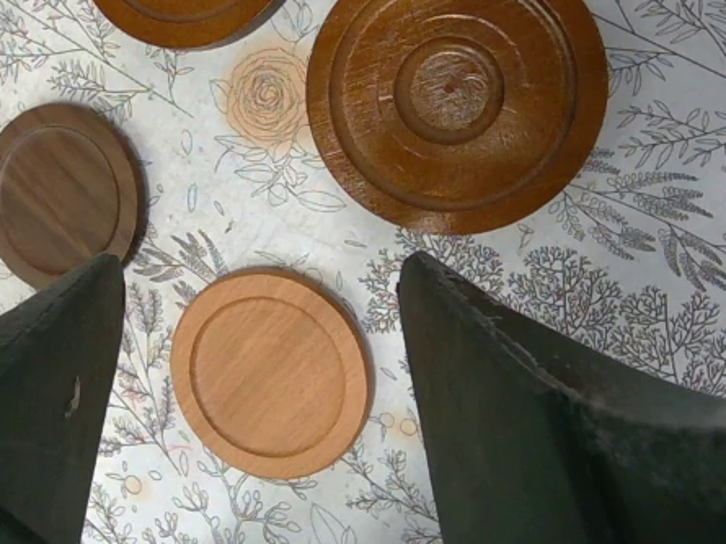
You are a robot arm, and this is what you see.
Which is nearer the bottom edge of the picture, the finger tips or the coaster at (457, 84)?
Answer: The finger tips are nearer the bottom of the picture than the coaster at (457, 84).
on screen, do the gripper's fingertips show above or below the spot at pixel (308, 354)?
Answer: In the shot, the gripper's fingertips are above the spot at pixel (308, 354).
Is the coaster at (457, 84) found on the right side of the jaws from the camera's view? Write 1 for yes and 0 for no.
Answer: 1
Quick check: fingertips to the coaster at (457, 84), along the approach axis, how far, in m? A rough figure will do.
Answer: I'd say 0.12 m.
